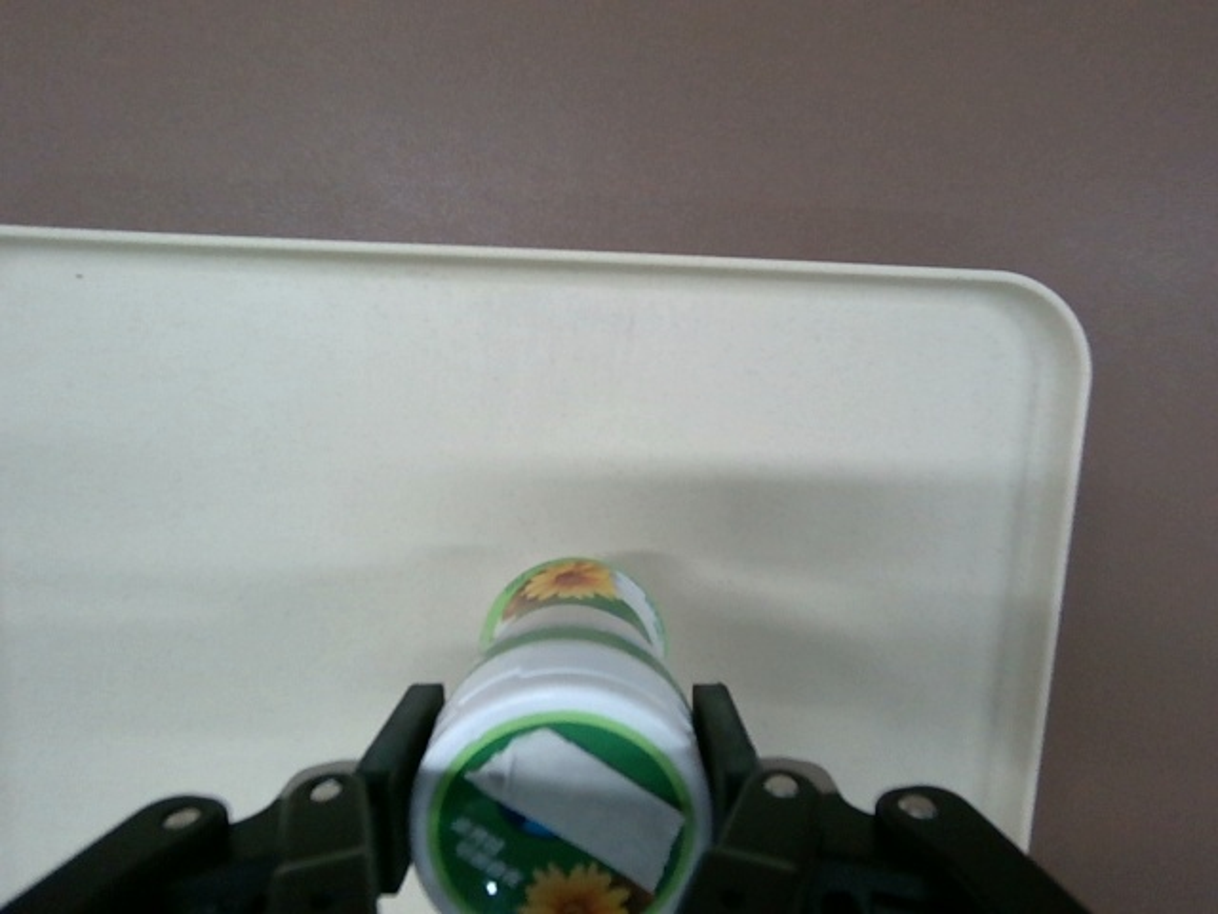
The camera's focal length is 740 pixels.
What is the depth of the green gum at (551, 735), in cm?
12.8
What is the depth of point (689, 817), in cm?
12.4
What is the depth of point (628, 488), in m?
0.248
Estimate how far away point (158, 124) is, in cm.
23.1
